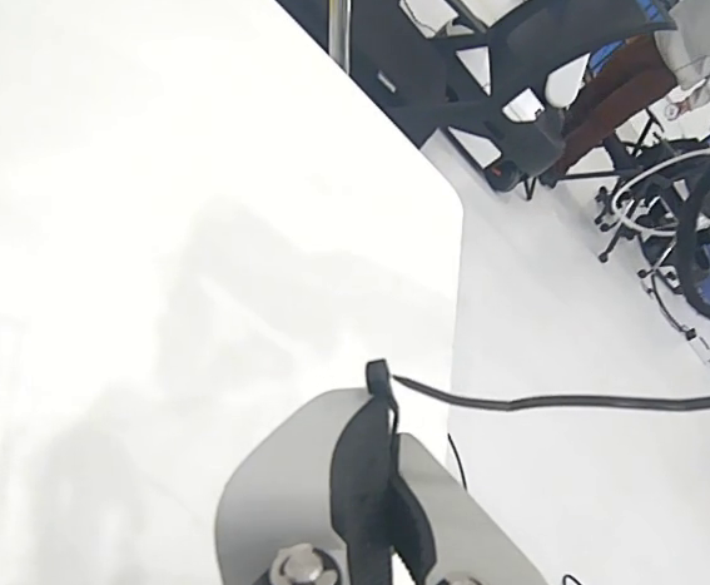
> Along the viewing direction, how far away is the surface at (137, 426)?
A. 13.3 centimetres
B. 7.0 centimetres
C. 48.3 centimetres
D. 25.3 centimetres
D
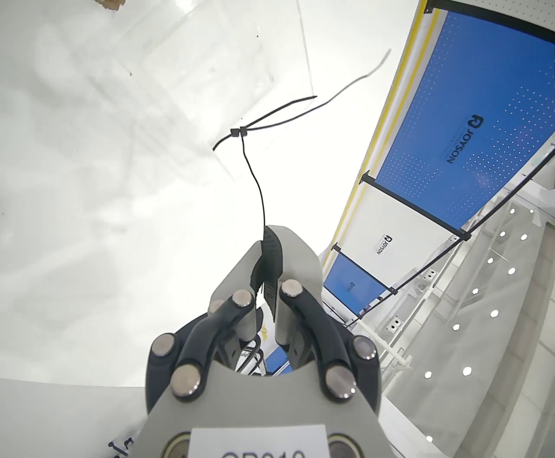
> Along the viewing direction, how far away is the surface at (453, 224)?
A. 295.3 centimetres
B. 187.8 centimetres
B
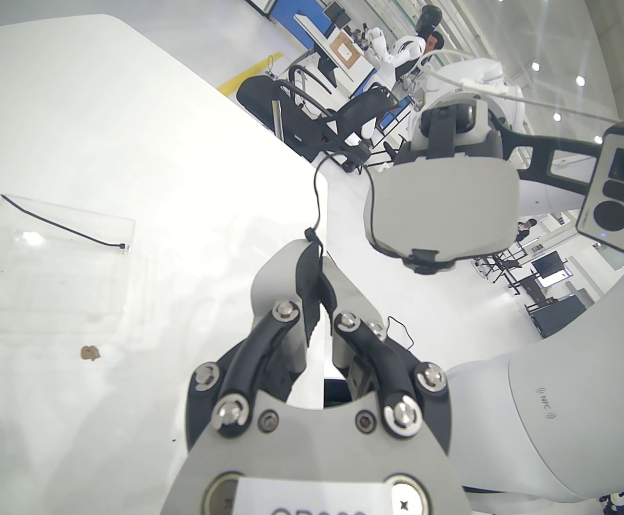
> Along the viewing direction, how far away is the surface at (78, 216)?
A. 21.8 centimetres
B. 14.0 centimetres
A
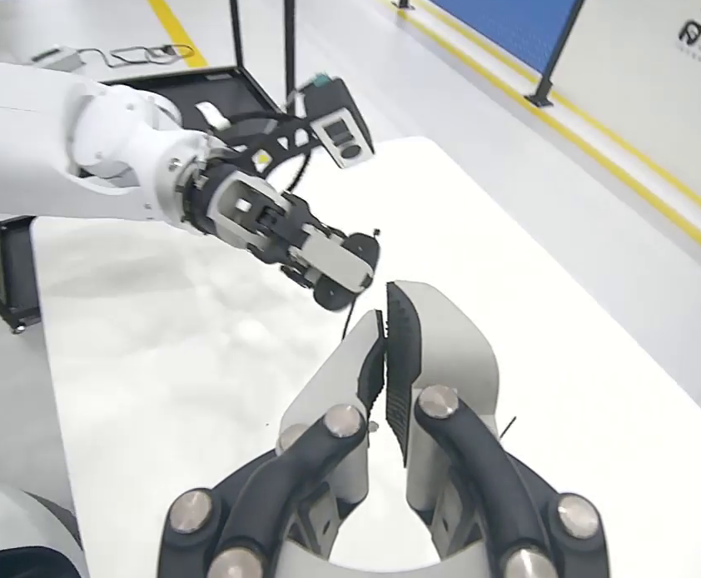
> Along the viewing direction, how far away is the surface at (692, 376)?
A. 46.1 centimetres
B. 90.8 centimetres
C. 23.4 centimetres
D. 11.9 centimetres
B
